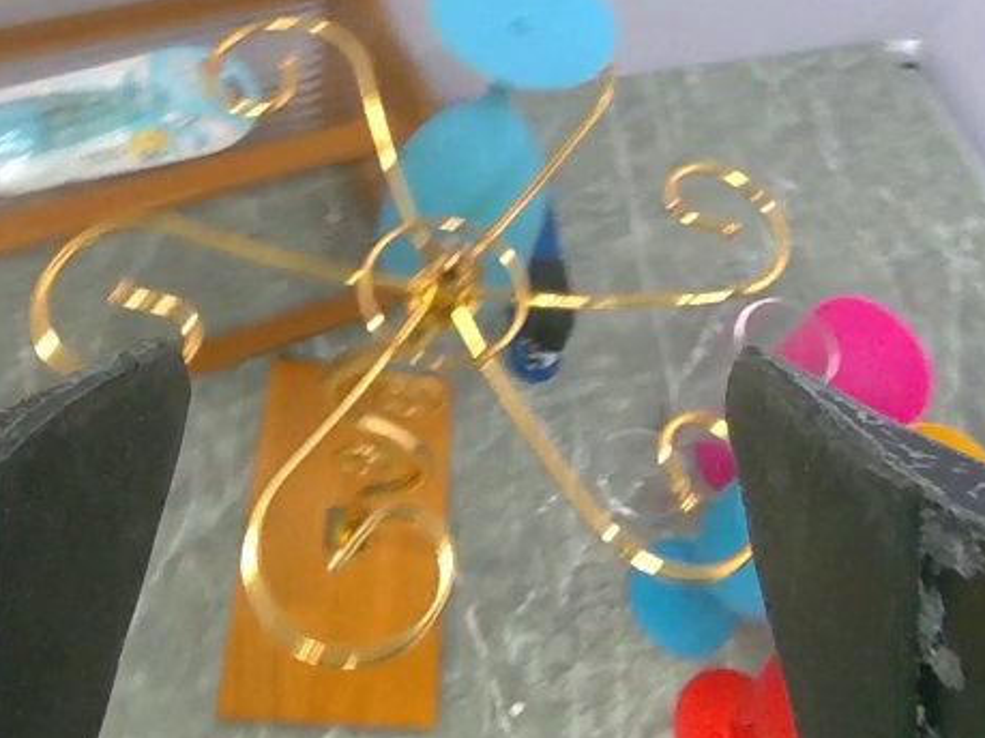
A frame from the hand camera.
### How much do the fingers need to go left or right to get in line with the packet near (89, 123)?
left: 21.6 centimeters

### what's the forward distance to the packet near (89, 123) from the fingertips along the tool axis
28.4 centimeters

